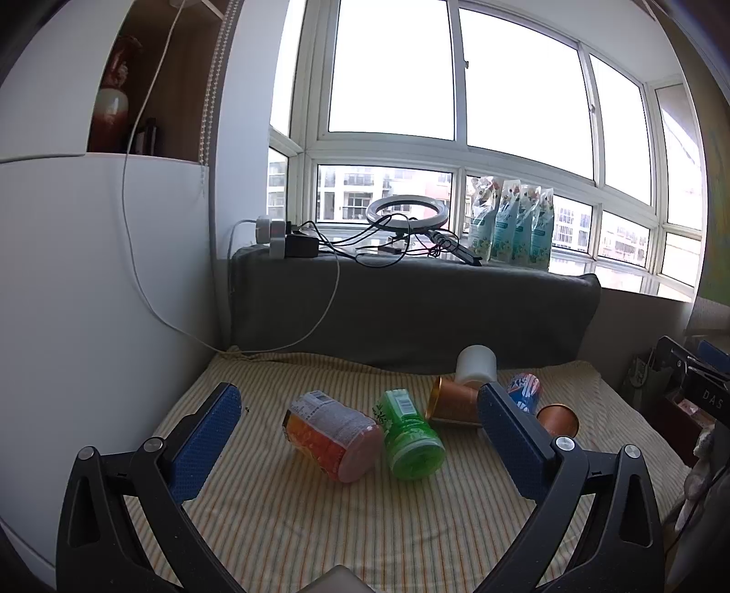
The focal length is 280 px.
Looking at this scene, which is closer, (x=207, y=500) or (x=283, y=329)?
(x=207, y=500)

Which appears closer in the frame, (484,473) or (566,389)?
(484,473)

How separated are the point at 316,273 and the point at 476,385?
1.100ft

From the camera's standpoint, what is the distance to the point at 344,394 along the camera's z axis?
0.44 meters

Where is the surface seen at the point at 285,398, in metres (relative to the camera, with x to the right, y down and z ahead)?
(-0.117, 0.151, 0.412)

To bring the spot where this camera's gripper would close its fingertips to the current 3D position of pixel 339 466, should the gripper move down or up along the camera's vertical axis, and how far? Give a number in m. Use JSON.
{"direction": "down", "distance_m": 0.126}

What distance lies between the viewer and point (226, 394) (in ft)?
0.31

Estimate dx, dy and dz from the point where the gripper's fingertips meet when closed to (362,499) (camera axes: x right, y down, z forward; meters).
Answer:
(0.003, 0.179, 0.121)

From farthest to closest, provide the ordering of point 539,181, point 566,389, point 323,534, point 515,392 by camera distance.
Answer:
point 539,181, point 566,389, point 515,392, point 323,534

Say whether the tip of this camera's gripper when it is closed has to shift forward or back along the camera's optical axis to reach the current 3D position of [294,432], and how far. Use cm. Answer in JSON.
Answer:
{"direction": "forward", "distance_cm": 15.5}

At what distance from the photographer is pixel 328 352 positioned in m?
0.54

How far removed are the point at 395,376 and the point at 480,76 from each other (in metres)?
1.45

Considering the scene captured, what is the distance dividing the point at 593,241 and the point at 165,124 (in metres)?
1.89

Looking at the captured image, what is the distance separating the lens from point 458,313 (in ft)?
1.70

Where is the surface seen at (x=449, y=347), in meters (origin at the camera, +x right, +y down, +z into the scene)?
(0.177, 0.089, 0.536)

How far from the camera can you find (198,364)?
1.598 feet

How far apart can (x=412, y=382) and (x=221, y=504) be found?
0.37 m

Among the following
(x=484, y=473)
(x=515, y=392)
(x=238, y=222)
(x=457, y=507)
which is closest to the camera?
(x=457, y=507)

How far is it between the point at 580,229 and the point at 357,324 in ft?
4.84

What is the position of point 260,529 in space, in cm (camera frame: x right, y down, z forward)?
(-10.0, 22.7, 20.0)

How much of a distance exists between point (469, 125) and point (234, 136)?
108.4cm

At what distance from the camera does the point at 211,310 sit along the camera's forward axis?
1.781 feet

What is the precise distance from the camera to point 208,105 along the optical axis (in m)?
0.39

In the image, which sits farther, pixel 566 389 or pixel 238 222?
pixel 238 222

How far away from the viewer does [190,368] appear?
45.7cm

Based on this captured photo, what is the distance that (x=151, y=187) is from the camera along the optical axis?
1.036 feet

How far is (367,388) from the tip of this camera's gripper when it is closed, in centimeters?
34.6
